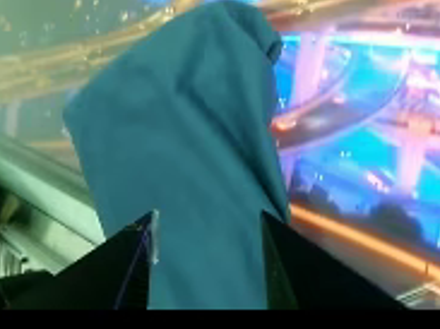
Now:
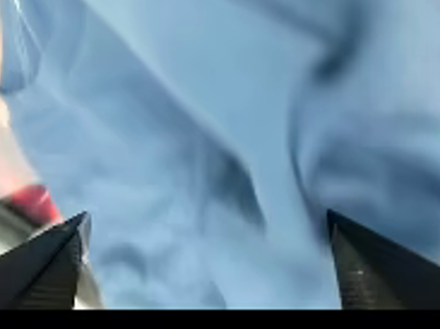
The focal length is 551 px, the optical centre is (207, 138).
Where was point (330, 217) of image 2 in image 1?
on the gripper
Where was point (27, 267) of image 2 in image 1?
on the gripper
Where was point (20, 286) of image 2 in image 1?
on the gripper
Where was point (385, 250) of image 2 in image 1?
on the gripper
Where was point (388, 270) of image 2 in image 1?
on the gripper
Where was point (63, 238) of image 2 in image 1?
on the gripper
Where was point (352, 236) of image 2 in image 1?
on the gripper
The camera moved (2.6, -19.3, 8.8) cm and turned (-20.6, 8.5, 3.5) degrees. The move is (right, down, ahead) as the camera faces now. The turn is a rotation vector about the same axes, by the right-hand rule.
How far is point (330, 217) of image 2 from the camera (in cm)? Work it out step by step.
Match in image 1: it moves with the camera, so can't triangulate
Depth by eye ≈ 18.7 cm
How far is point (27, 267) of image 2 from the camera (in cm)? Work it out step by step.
Match in image 1: it moves with the camera, so can't triangulate
Depth by eye ≈ 15.3 cm
